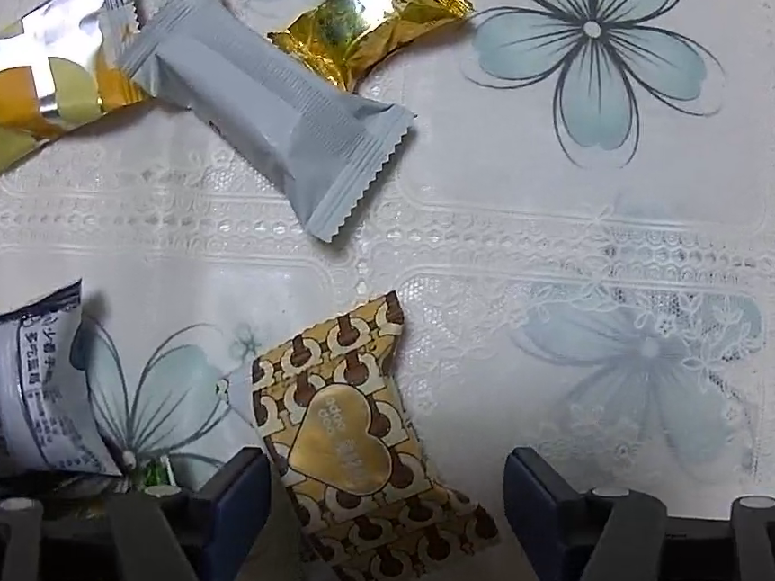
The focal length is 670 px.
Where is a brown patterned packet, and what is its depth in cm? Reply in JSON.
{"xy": [331, 416], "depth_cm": 15.3}
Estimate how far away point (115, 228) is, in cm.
17.5
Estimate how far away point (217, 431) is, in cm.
17.1
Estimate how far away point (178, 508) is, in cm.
10.1
